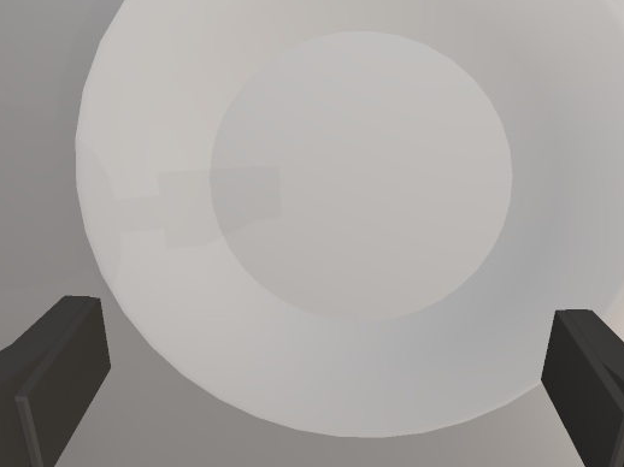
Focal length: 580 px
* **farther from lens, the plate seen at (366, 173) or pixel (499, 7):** the plate seen at (366, 173)
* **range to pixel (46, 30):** 218 millimetres
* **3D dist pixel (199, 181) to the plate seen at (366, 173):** 65 millimetres
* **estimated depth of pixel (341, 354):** 247 millimetres
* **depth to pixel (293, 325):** 247 millimetres
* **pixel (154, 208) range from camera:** 227 millimetres
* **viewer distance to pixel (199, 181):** 229 millimetres
